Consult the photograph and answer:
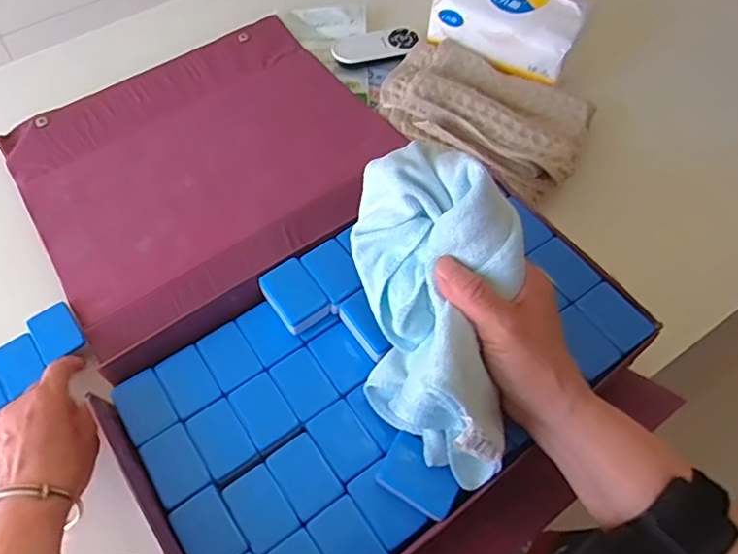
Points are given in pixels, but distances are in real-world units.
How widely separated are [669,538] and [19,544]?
36.1 centimetres

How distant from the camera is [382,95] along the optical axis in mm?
621

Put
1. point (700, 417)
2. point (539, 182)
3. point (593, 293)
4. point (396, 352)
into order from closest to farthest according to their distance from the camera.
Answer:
1. point (396, 352)
2. point (593, 293)
3. point (539, 182)
4. point (700, 417)

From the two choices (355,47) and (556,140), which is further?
(355,47)

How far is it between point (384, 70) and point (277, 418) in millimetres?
452

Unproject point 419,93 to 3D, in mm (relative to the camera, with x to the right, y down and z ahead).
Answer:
(54, -200, 591)

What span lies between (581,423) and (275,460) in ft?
0.668

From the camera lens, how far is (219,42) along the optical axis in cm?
66.3

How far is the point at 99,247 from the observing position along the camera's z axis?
19.89 inches

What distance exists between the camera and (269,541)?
36.6 centimetres

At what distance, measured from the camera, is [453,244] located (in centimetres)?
33.3

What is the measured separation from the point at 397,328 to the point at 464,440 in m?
0.085

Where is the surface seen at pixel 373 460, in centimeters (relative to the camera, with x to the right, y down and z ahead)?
(0.2, 12.8, 39.3)

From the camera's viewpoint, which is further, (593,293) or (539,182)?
(539,182)

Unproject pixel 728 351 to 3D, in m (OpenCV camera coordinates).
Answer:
(0.666, 0.136, 1.095)

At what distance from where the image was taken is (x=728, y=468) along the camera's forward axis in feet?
4.120

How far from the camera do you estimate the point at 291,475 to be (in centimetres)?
38.8

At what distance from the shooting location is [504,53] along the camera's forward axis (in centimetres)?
64.0

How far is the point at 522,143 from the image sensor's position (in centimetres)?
58.3

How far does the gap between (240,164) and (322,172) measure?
0.093m

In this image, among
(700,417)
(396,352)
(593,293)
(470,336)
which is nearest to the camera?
(470,336)

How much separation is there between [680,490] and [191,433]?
1.008 ft

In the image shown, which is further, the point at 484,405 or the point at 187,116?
the point at 187,116
